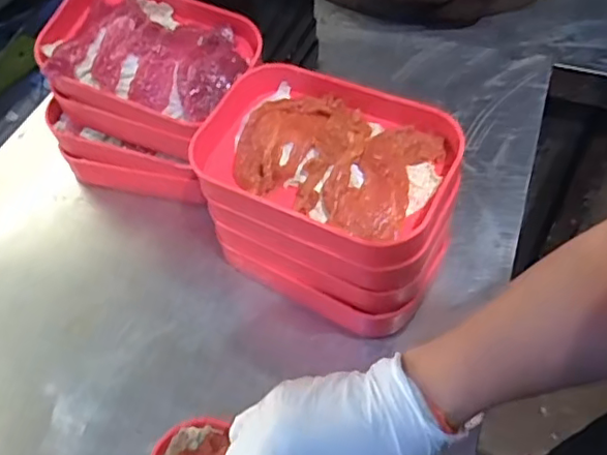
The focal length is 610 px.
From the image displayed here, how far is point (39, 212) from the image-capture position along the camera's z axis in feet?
2.022

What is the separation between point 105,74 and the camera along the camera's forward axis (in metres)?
0.524

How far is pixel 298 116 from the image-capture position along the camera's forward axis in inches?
18.63

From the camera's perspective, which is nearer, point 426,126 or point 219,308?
point 426,126

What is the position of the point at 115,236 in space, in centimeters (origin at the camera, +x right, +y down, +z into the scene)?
(-18.3, 0.8, 59.0)

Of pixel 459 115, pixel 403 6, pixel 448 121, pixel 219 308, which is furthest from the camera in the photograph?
pixel 403 6

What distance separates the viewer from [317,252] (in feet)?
1.457

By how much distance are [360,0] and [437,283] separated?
0.399 metres

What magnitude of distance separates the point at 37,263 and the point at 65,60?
19.8cm

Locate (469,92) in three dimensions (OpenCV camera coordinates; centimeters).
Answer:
(17.7, -14.4, 65.8)

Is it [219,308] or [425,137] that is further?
[219,308]

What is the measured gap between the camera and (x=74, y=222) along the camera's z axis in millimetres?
605

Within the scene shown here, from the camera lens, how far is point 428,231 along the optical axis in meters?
0.409

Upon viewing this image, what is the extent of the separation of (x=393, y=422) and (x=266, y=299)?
0.236 meters

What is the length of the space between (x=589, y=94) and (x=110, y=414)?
0.604 meters

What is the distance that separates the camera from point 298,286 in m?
0.503

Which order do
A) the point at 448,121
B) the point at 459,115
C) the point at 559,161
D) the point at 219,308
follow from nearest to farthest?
the point at 448,121 → the point at 219,308 → the point at 459,115 → the point at 559,161

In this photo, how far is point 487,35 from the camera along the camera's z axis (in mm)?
711

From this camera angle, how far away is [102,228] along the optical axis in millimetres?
598

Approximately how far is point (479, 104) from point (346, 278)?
297 mm

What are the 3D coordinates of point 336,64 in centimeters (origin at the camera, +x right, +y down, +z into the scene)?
(3.8, -18.8, 70.6)

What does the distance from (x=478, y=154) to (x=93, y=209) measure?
1.271 ft

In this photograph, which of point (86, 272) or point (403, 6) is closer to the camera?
point (86, 272)
